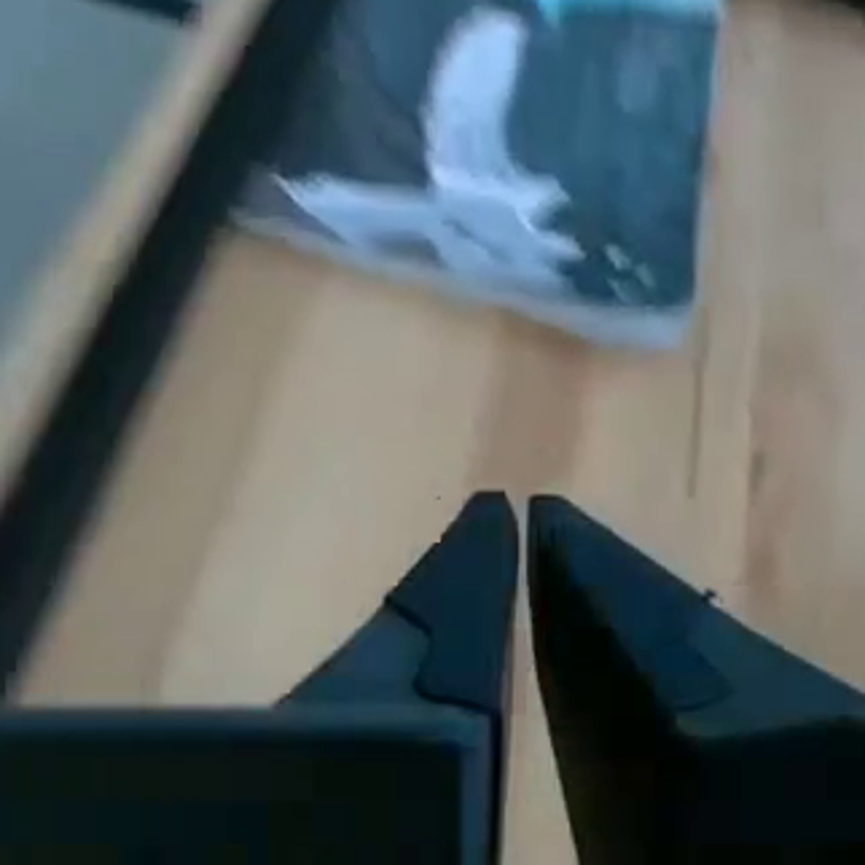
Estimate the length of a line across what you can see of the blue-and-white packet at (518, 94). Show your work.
Real size ≈ 15.2 cm
Edges: (329, 34), (703, 153)
Size in pixels = sqrt((703 - 329)^2 + (153 - 34)^2) = 392 px
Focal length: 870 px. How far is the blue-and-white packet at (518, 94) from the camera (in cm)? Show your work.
Distance = focal length * real size / size in pixels = 870 * 15.2 / 392 = 33.7 cm
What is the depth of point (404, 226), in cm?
29.7
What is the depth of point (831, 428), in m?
0.30
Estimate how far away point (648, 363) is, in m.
0.30
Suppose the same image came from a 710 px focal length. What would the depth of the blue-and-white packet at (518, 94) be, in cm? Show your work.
Distance = focal length * real size / size in pixels = 710 * 15.2 / 392 = 27.5 cm
